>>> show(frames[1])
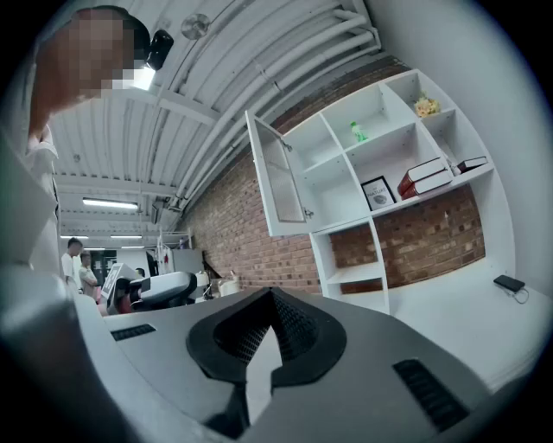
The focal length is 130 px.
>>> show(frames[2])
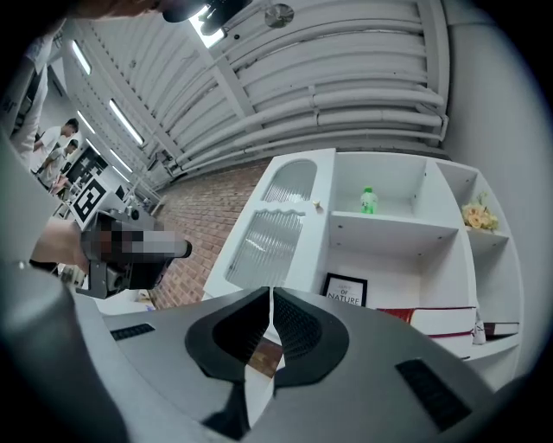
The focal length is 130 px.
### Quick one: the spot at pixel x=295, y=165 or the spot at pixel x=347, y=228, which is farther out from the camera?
The spot at pixel x=295, y=165

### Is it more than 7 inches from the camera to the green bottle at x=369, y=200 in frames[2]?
Yes

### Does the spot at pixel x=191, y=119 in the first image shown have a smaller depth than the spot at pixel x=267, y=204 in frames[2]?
No

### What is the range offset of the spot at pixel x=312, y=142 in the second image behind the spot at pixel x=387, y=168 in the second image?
About 26.2 inches

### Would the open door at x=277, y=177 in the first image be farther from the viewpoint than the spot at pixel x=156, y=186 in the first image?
No

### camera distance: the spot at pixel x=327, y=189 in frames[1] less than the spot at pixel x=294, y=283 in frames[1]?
Yes

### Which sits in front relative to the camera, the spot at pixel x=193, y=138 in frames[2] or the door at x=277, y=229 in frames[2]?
The door at x=277, y=229 in frames[2]

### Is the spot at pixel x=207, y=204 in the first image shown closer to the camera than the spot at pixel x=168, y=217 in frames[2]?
No

